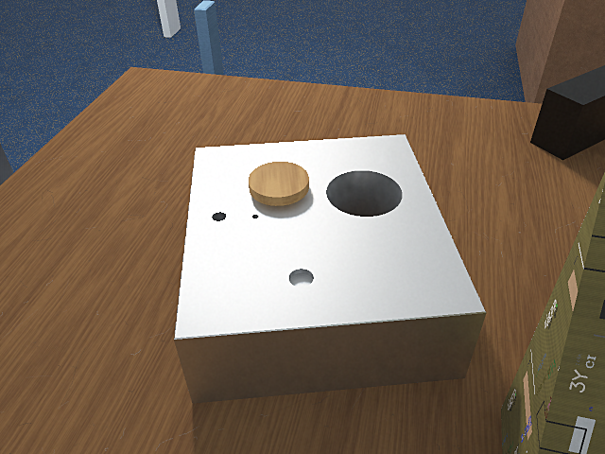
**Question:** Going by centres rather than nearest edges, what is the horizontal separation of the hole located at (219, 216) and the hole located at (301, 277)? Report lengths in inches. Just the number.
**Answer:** 2.7

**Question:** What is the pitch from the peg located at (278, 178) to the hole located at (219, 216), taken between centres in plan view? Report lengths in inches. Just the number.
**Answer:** 1.7

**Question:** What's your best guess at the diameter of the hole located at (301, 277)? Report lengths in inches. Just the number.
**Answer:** 0.5

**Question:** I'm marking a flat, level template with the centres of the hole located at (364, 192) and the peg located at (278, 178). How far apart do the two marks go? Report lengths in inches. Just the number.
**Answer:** 2.1

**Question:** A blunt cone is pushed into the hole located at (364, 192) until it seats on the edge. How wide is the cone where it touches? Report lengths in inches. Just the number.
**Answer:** 1.8

